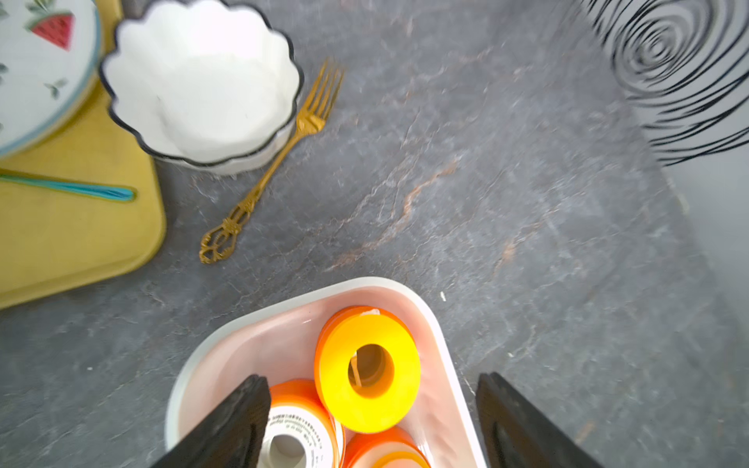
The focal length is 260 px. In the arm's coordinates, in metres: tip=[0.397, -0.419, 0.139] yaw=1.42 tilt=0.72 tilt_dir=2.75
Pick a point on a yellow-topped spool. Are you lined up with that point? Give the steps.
Yellow-topped spool: at (336, 389)
Where the gripper would land if lowered vertically: (351, 353)
Offset right in the image: about -0.008 m
Offset up in the image: about -0.017 m
Image right, in the arm's axes = (cos(yaw), sin(yaw)) = (cos(1.42), sin(1.42)) = (0.150, 0.989)
Image up, in the arm's axes = (-sin(yaw), cos(yaw)) = (-0.989, 0.150)
Move = offset right * image right + offset up * image up = -0.008 * (0.150, 0.989) + (-0.017) * (-0.989, 0.150) = (0.016, -0.010) m
Target = tip + move = (0.397, -0.419) + (0.016, -0.010) = (0.413, -0.429) m
Length of the move = sqrt(0.016^2 + (-0.010)^2) = 0.019 m
Lined up (within 0.02 m)? 0.019 < 0.02, so yes
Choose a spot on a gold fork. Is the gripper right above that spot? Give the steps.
Gold fork: at (275, 162)
Where the gripper would land if lowered vertically: (351, 353)
Offset right in the image: about -0.062 m
Offset up in the image: about 0.142 m
Image right, in the arm's axes = (cos(yaw), sin(yaw)) = (cos(1.42), sin(1.42)) = (0.150, 0.989)
Image up, in the arm's axes = (-sin(yaw), cos(yaw)) = (-0.989, 0.150)
Move = offset right * image right + offset up * image up = -0.062 * (0.150, 0.989) + 0.142 * (-0.989, 0.150) = (-0.150, -0.040) m
Target = tip + move = (0.397, -0.419) + (-0.150, -0.040) = (0.247, -0.459) m
Length of the move = sqrt((-0.150)^2 + (-0.040)^2) = 0.155 m
Lined up (within 0.02 m)? 0.155 >= 0.02, so no
